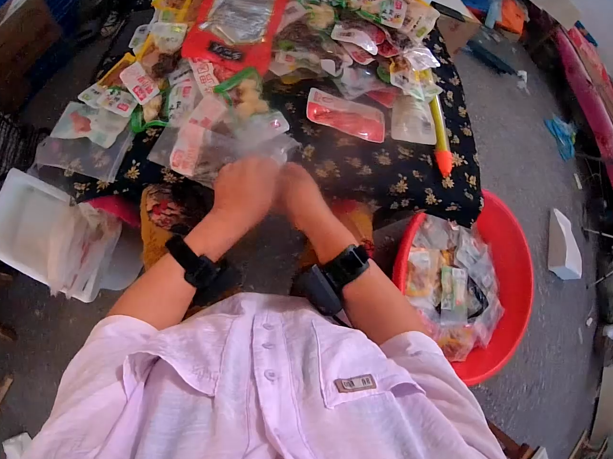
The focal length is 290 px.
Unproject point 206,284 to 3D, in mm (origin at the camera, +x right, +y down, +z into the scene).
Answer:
(-123, 68, 340)

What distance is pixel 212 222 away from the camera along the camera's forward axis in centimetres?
33.0

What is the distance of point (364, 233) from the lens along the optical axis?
47.3cm

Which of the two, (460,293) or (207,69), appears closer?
(207,69)

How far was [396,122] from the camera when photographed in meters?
0.49

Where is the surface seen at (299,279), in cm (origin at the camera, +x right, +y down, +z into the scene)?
(-0.9, 6.3, 36.7)

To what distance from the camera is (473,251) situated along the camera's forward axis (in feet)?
3.06

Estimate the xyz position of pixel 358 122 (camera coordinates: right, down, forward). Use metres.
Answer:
(0.093, -0.187, 0.481)

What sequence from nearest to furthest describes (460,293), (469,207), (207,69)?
(207,69) < (469,207) < (460,293)

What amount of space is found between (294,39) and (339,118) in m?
0.16

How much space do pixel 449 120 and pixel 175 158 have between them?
52.7 centimetres

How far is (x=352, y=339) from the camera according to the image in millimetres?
277

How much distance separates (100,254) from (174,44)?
1.513 feet

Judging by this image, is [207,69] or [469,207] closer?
[207,69]

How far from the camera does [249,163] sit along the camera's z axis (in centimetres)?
35.9

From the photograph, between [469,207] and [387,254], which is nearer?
[469,207]

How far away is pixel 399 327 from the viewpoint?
1.093 ft

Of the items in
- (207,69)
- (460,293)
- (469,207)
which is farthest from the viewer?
(460,293)

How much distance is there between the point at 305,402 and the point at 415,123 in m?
0.48

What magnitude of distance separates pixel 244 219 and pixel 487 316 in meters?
0.99

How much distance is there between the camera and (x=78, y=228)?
1.548ft

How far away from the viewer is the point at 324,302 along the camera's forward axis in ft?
1.18

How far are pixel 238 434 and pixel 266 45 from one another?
1.736 ft
